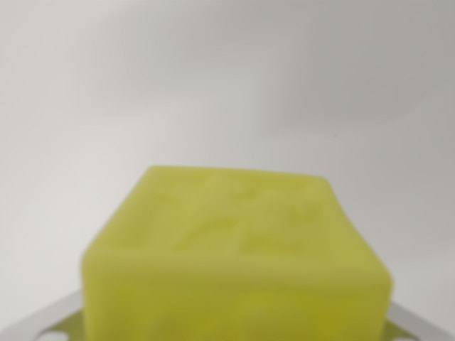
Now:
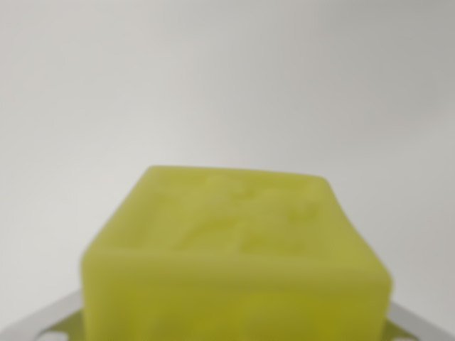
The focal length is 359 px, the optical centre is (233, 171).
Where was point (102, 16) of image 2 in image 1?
out of view
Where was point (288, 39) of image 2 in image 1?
[325, 21]
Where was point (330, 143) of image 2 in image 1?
[389, 193]
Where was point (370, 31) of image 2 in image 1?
out of view
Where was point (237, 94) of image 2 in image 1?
[236, 115]
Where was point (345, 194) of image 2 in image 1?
[409, 271]
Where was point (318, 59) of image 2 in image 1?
[376, 55]
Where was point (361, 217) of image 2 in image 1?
[433, 304]
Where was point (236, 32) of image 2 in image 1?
[235, 9]
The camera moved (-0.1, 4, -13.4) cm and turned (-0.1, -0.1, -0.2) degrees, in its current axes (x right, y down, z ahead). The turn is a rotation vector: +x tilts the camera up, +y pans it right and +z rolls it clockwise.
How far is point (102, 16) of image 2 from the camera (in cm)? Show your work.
Same point in image 1: out of view, so can't triangulate
Depth by eye ≈ 31.4 cm
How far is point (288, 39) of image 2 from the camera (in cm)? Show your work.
Same point in image 1: (325, 21)
Lens distortion: small
With the camera's turn undone = (325, 21) rotated by (0.1, 0.1, 0.2) degrees = (326, 21)
Parallax in x = 326 − 288 = 38 px
Pixels from centre = 326 − 233 = 93 px
Depth = (focal length × move right − pixels from centre × move ahead) ÷ parallax = (359 × (-0.1) − 93 × (-13.4)) ÷ 38 = (-35.9 − (-1246.2)) ÷ 38 = 1210.3 ÷ 38 = 31.8 cm
